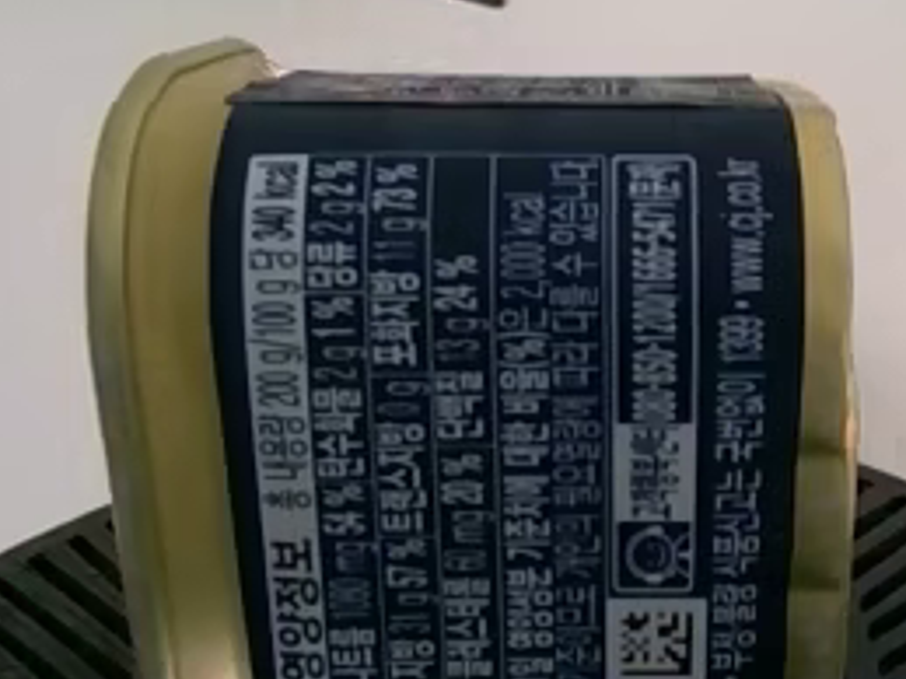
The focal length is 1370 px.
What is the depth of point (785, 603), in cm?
9.6
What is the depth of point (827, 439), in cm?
9.2
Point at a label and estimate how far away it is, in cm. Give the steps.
Pixel: (512, 327)
Endpoints: (250, 619), (785, 619)
Span in pixels = 785 - 250 = 535 px
Physical span ≈ 3.7 cm
Depth = focal length * physical span / span in pixels = 1370 * 3.7 / 535 = 9.5 cm
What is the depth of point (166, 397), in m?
0.090
